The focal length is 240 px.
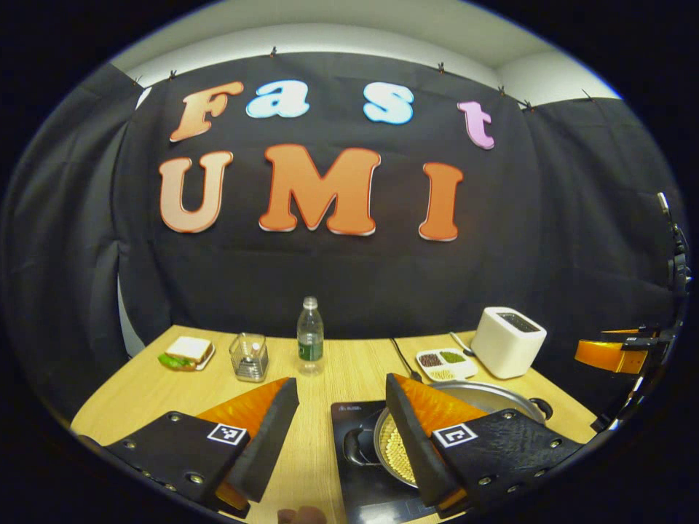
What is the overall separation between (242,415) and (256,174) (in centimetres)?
71.7

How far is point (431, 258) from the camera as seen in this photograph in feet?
2.500

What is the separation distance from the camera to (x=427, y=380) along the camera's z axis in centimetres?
47.0

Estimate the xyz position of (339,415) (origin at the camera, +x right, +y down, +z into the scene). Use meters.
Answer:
(-0.014, 0.303, 0.323)

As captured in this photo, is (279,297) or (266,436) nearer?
(266,436)

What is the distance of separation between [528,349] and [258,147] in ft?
3.271

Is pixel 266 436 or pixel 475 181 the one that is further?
pixel 475 181

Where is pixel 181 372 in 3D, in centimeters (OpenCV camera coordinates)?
(-41.2, 31.2, 40.0)

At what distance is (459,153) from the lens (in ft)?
2.244

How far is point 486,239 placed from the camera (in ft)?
2.532

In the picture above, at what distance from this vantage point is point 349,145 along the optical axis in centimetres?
64.1

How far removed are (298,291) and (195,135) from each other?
73.6cm

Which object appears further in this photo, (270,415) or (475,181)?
(475,181)

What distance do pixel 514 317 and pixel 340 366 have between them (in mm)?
505

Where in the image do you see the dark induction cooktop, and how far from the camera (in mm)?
(347, 418), 314 mm

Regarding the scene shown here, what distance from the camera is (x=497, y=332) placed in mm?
491

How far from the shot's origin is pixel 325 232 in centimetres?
70.8

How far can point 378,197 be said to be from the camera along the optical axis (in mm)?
695
